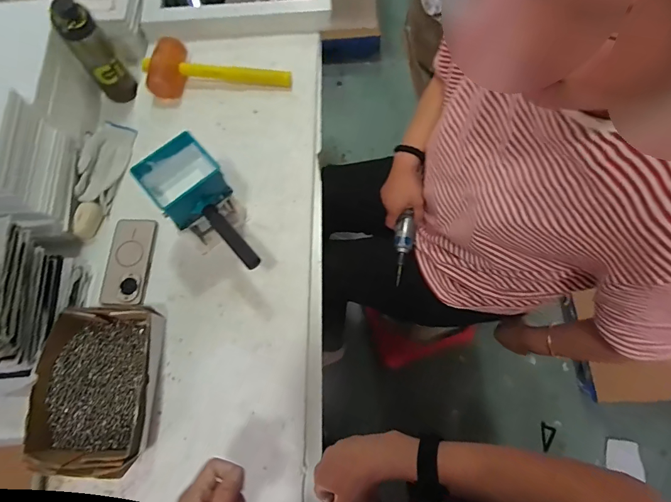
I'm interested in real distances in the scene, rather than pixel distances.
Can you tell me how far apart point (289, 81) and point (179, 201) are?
16.51 inches

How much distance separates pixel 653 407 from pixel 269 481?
1.477 metres

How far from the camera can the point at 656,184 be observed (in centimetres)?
38.7

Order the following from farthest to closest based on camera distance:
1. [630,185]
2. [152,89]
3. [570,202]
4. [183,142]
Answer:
[152,89] → [183,142] → [570,202] → [630,185]

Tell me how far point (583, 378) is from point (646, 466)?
357 mm

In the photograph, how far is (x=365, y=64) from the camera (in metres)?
1.955

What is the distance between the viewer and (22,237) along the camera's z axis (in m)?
0.633

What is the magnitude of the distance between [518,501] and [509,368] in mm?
1220

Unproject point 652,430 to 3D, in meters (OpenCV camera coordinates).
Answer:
(1.119, 0.635, 1.400)

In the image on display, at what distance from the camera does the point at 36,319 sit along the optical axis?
0.651 metres

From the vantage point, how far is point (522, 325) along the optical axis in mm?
799

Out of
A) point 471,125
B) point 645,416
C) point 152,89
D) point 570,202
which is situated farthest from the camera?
point 645,416

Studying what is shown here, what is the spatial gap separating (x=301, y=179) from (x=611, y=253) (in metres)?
0.535

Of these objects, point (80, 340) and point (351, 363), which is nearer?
point (80, 340)

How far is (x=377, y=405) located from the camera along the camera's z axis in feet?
4.959

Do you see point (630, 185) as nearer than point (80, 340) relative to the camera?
Yes

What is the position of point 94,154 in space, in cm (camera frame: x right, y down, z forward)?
(-49.7, -19.9, 81.8)

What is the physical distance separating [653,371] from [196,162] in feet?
5.441

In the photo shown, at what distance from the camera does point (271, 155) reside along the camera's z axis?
817 millimetres

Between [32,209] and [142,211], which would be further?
[142,211]

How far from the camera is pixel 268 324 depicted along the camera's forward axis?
2.305 ft

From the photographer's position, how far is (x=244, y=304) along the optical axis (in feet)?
2.352

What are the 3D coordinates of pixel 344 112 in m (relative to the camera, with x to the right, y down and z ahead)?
(0.044, -0.679, 1.937)
